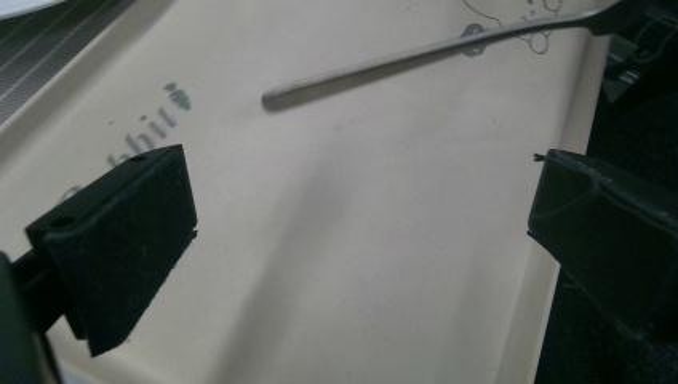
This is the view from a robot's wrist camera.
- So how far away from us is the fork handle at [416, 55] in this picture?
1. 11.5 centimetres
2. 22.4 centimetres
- 2
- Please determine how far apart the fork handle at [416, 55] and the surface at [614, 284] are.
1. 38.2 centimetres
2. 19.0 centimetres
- 2
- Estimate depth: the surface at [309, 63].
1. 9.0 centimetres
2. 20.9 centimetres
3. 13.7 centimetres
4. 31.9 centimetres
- 2
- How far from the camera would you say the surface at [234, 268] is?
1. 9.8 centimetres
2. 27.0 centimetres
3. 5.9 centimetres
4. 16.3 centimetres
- 4
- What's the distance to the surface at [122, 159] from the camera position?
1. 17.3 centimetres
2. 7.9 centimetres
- 1
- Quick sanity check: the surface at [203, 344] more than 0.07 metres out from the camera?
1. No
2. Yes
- 2
